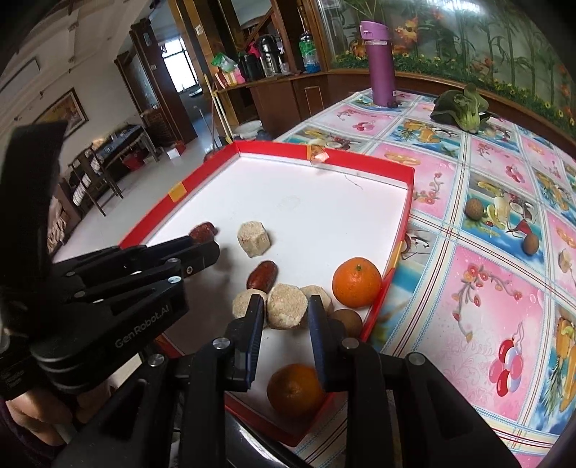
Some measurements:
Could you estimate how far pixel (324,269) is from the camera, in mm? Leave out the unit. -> 173
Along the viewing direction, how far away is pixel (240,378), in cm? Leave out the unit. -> 6.4
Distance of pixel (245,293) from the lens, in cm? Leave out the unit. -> 13.7
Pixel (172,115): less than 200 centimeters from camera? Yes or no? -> No
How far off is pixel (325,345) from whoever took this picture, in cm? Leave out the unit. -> 7.8
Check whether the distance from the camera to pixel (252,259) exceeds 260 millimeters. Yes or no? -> No
